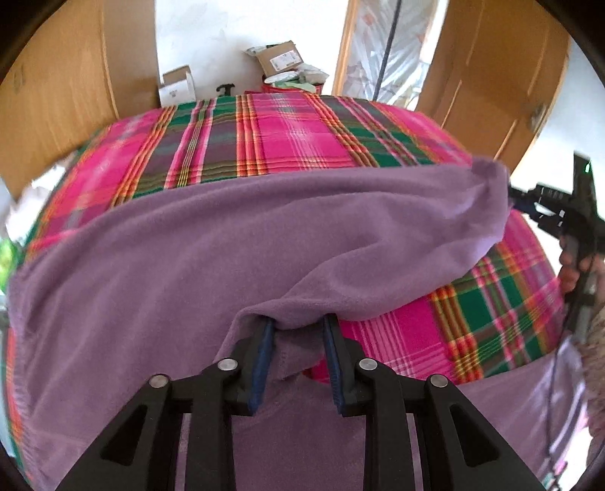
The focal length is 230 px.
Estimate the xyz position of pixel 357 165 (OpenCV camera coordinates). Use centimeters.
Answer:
(6.3, -10.4, 24.0)

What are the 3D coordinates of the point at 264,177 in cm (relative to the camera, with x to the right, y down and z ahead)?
(-3.0, -6.8, 18.4)

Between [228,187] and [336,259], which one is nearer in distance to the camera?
[336,259]

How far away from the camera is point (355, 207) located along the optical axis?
6.73 inches

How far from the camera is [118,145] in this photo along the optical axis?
0.811 ft

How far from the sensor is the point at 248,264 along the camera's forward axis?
14.4 centimetres

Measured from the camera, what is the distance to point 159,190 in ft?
0.630

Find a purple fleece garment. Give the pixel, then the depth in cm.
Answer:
(227, 242), 15.2 cm

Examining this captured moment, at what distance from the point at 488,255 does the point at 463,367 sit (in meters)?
0.135

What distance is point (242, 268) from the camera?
0.142 metres

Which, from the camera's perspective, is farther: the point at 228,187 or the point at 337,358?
the point at 228,187

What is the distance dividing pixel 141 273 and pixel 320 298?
121 mm

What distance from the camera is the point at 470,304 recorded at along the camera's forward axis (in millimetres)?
156

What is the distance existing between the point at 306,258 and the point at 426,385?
0.344ft

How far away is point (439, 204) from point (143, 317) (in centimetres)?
25.6

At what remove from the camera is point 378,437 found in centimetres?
4.5

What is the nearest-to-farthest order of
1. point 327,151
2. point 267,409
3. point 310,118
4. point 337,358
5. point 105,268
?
point 337,358, point 267,409, point 105,268, point 327,151, point 310,118

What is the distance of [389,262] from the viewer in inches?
5.87
